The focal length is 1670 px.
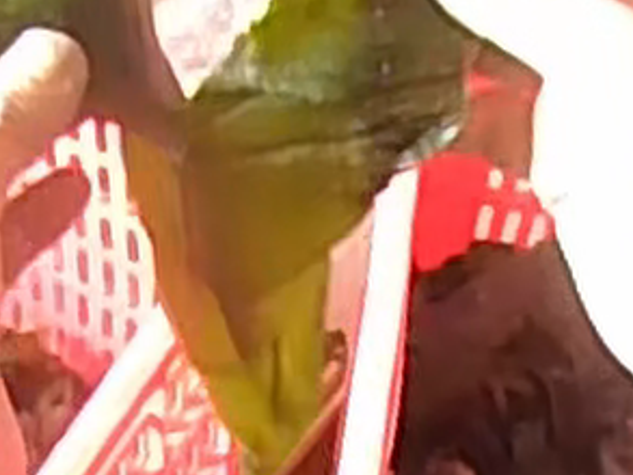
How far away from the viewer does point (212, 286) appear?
0.41 meters

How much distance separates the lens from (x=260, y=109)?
14.38 inches

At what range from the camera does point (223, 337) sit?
0.42m

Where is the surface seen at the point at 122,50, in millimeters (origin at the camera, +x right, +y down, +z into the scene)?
(-44, -42, 372)

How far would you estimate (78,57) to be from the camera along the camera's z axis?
356 millimetres

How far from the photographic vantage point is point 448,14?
0.35 meters

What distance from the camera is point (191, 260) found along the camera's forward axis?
15.98 inches

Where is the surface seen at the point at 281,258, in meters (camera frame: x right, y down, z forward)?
(-0.008, 0.005, 0.404)

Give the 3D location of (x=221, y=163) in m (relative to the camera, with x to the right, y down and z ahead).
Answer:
(-0.022, -0.017, 0.377)

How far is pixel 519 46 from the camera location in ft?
1.11

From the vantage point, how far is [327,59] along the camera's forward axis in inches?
14.11

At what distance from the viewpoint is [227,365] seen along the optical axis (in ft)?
1.42
